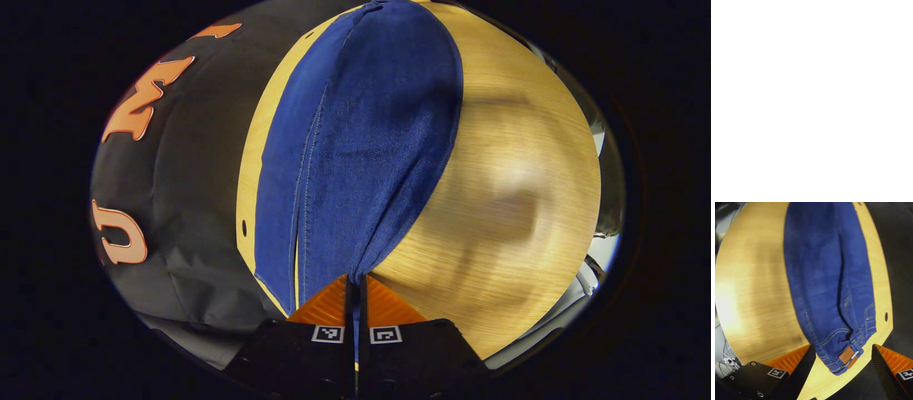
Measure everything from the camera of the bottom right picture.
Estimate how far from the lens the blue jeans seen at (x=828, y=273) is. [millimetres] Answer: The depth is 210 mm.
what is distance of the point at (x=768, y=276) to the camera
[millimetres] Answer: I'd say 151 mm.
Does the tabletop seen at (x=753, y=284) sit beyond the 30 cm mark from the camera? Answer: no
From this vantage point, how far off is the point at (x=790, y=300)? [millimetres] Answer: It's roughly 174 mm from the lens.
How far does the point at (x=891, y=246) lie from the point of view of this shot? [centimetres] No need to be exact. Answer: The point at (x=891, y=246) sits about 43 cm away.
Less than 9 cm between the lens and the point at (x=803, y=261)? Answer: no
